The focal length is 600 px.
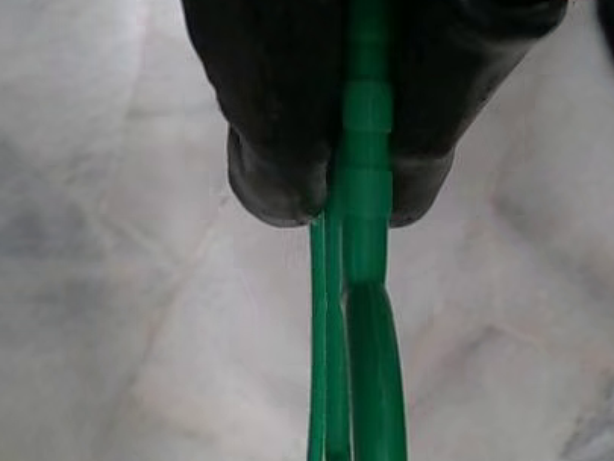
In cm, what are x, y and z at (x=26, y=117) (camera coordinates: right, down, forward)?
(-27.5, -11.1, 60.5)

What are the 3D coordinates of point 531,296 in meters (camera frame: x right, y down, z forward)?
(0.236, 0.070, 0.623)

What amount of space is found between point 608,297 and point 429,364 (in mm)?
204

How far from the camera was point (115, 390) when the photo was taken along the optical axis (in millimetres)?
636

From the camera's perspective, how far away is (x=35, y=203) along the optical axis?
61.5cm

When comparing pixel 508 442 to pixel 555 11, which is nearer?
pixel 555 11

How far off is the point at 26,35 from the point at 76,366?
333 millimetres

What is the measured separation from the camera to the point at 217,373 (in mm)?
631

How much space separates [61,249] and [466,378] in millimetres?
441

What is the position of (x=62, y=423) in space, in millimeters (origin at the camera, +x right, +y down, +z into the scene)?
(-260, 206, 641)

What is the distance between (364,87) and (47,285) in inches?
24.63

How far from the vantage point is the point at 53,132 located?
0.606 meters

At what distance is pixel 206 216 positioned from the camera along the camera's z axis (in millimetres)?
614

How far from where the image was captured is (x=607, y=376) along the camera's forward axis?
63.6cm

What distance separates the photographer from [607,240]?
618 millimetres

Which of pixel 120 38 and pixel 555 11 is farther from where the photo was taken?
pixel 120 38

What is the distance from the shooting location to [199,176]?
0.610 m

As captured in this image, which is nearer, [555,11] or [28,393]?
[555,11]

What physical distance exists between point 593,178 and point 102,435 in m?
0.582

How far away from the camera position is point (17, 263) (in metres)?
0.623

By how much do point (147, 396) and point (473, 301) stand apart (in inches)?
14.08
